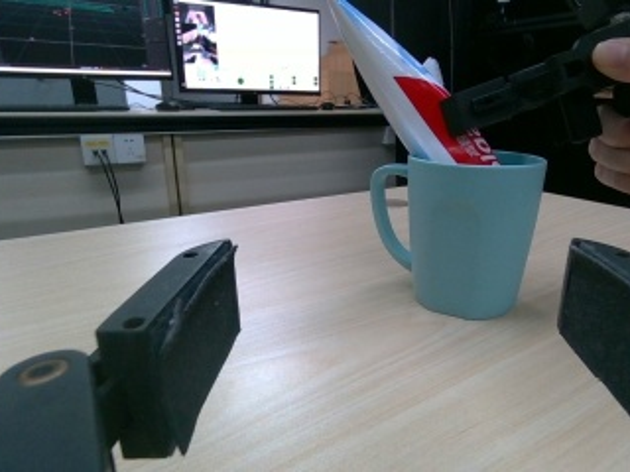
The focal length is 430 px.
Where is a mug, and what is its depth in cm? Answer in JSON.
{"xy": [473, 201], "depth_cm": 25.0}
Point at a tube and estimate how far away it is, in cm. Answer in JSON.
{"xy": [406, 91], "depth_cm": 26.5}
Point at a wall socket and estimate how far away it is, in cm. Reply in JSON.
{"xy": [117, 148], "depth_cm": 127.2}
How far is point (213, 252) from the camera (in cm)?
9.3
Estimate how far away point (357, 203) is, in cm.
58.0
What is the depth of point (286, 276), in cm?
34.4
